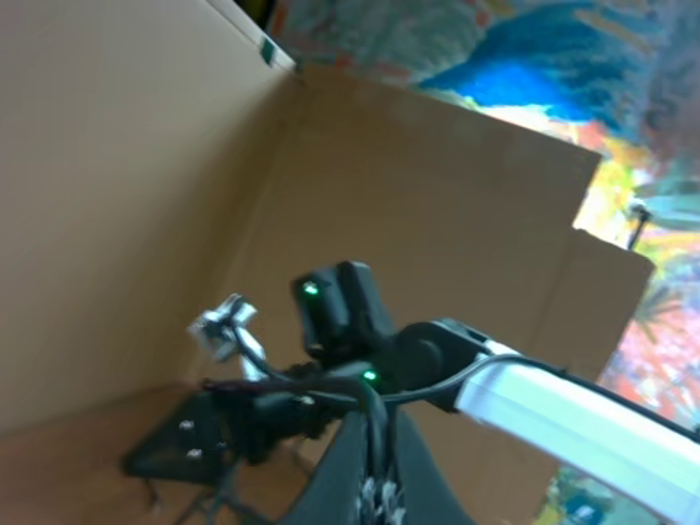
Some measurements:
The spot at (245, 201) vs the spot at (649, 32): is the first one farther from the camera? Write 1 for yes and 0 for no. 0
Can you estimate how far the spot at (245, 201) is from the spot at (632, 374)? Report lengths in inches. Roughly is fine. 77
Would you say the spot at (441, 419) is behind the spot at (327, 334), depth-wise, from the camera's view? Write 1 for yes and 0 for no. 1
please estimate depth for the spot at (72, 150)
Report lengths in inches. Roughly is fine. 26
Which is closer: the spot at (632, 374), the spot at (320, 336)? spot at (320, 336)
